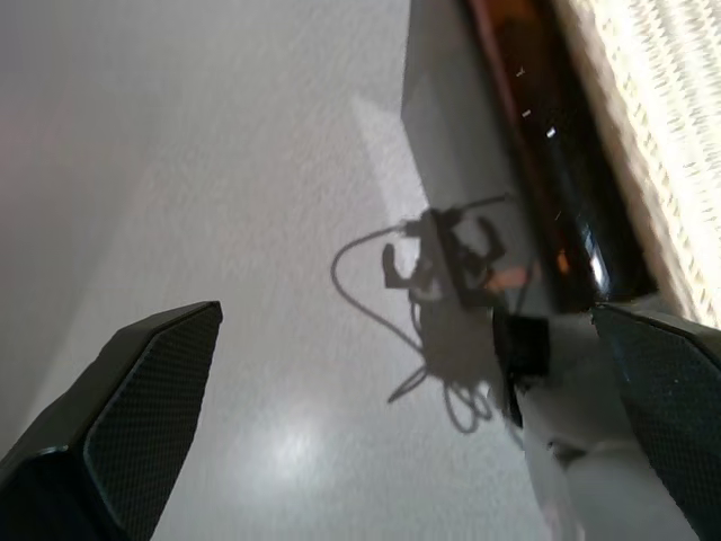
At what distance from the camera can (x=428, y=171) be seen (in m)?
0.572

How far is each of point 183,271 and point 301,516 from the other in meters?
0.399

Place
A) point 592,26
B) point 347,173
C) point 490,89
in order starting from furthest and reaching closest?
1. point 347,173
2. point 490,89
3. point 592,26

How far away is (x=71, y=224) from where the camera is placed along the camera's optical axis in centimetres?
69.4

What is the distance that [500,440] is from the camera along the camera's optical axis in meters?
0.583

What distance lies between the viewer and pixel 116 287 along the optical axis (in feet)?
2.222

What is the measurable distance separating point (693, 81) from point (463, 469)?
51.9 cm

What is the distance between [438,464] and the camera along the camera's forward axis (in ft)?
1.963

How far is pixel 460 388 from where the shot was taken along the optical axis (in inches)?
23.41

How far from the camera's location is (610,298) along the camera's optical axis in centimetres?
23.1

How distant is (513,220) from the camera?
315 millimetres

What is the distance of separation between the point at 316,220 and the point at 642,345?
21.12 inches

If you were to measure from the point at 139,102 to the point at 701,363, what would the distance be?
756mm

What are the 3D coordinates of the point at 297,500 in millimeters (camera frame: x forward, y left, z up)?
(636, 86, -329)

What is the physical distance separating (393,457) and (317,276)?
10.71 inches

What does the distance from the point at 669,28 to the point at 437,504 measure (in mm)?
581

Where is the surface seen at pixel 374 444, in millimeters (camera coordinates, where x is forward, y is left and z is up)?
(617, -24, -239)

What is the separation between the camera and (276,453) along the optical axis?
2.101 ft

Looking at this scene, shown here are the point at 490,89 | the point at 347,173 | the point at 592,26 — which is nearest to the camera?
the point at 592,26

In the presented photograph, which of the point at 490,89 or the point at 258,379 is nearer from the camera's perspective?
the point at 490,89

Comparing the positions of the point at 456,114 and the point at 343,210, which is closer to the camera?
the point at 456,114

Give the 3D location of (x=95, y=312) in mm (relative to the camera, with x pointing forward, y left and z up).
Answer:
(687, 411, -61)

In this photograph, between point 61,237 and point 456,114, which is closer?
point 456,114
